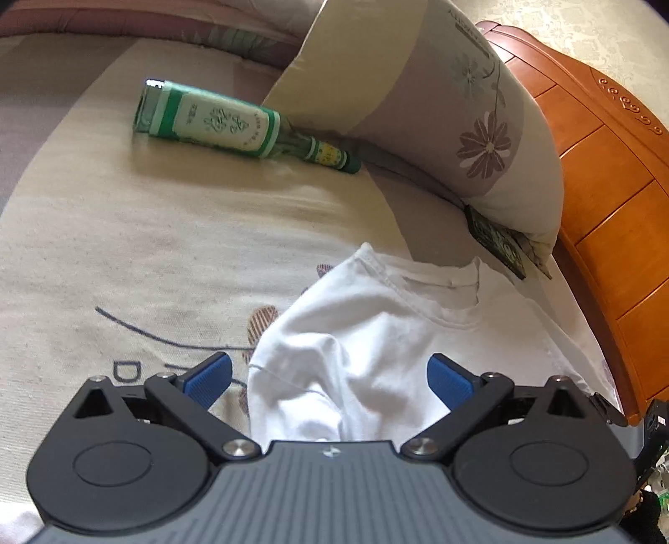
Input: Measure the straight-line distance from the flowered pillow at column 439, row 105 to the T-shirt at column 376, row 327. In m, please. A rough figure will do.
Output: 0.29 metres.
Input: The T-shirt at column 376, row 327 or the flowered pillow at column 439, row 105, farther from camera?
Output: The flowered pillow.
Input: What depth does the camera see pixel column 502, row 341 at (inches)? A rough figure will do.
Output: 12 inches.
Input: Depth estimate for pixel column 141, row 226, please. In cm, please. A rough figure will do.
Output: 17 centimetres.
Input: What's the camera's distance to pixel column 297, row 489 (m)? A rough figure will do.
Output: 0.05 metres.
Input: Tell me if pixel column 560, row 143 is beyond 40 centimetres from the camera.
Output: Yes.
